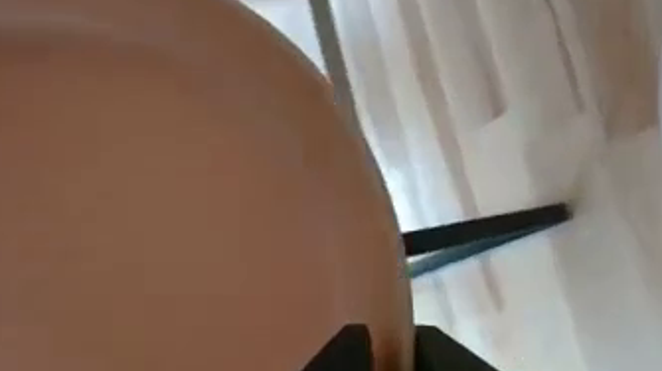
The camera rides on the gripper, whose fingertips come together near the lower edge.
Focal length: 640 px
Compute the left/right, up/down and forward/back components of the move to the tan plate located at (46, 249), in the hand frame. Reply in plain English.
74 mm left, 6 mm up and 35 mm forward from the fingertips.
